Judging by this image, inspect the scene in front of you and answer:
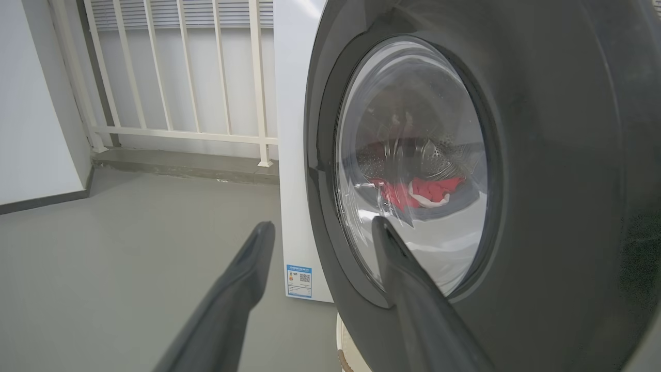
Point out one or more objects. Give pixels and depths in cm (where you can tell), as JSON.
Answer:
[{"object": "white wall", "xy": [30, 103]}, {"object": "white railing", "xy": [189, 77], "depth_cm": 109.4}]

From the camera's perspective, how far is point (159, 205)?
1.02m

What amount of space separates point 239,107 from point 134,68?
0.51m

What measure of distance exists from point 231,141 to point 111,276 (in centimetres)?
70.2

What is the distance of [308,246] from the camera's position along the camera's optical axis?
1.885ft

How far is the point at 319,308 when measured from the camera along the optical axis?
2.107ft

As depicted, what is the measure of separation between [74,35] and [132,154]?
0.58 meters

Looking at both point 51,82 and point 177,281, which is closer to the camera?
point 177,281

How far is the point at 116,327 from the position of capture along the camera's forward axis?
0.56m

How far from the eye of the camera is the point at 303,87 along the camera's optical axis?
0.42 meters

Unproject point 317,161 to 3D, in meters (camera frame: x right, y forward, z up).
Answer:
(-0.020, 0.445, 0.028)

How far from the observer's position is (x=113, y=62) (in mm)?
1123

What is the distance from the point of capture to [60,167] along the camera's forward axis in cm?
92.8

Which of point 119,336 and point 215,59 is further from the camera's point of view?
point 215,59

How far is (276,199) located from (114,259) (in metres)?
0.57

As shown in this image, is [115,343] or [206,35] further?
[206,35]

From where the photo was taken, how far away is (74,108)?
1.11 metres

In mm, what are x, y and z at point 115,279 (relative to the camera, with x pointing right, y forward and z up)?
(-588, 681, -280)
